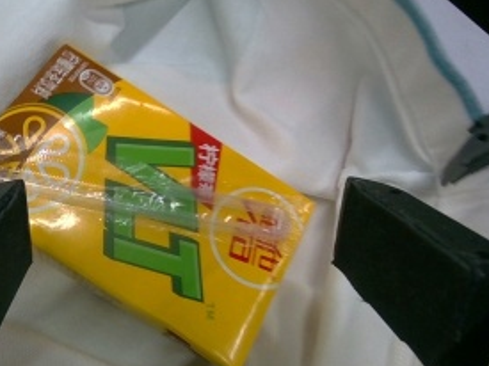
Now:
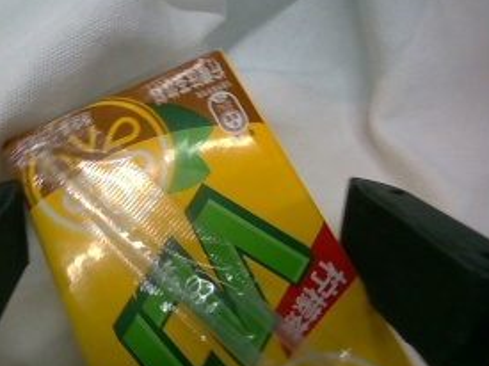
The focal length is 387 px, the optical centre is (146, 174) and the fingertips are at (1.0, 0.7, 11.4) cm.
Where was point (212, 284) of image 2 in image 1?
[147, 193]
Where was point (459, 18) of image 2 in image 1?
[279, 22]
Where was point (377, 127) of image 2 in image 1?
[238, 97]
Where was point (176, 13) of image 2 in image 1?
[92, 24]
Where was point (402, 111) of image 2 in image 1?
[253, 86]
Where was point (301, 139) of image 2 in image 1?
[189, 110]
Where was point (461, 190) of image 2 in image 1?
[293, 131]
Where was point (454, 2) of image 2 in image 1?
[274, 12]
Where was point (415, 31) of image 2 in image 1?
[253, 32]
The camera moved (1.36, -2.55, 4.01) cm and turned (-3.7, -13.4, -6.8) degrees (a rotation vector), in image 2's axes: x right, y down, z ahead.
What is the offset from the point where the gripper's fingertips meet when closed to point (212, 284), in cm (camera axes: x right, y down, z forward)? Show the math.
In image 1: (147, 193)
Lens distortion: small
Without the rotation = (147, 193) rotated by (3.7, 13.4, 6.8) degrees = (238, 174)
Disparity in y = 174 - 284 = -110 px
Pixels from centre = 174 - 174 = 0 px
Depth = (focal length * move down - pixels from centre * move ahead) / disparity = (387 * (-2.55) - 0 * 4.01) / (-110) = (-986.85 - 0) / (-110) = -986.85 / (-110) = 9.0 cm
Right of the camera = (x - centre x) * depth / focal length = (212 - 146) * 9.0 / 387 = 1.5 cm
Down from the camera = (y - centre y) * depth / focal length = (284 - 174) * 9.0 / 387 = 2.6 cm
From the fingertips = (right, down, depth) - fingertips = (1.5, 2.6, 9.0) - (1.0, 0.7, 11.4) = (0.5, 1.9, -2.4) cm
Between the fingers? maybe
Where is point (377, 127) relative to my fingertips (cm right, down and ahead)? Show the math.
In image 1: (238, 97)
Lens distortion: small
Without the rotation = (238, 97) rotated by (3.7, 13.4, 6.8) degrees = (355, 81)
Disparity in y = 81 - 127 = -46 px
Pixels from centre = 81 - 174 = -93 px
Depth = (focal length * move down - pixels from centre * move ahead) / disparity = (387 * (-2.55) - (-93) * 4.01) / (-46) = (-986.85 - (-372.93)) / (-46) = -613.92 / (-46) = 13.3 cm
Right of the camera = (x - centre x) * depth / focal length = (377 - 146) * 13.3 / 387 = 7.9 cm
Down from the camera = (y - centre y) * depth / focal length = (127 - 174) * 13.3 / 387 = -1.6 cm
From the fingertips = (right, down, depth) - fingertips = (7.9, -1.6, 13.3) - (1.0, 0.7, 11.4) = (6.9, -2.3, 1.9) cm
Between the fingers? no
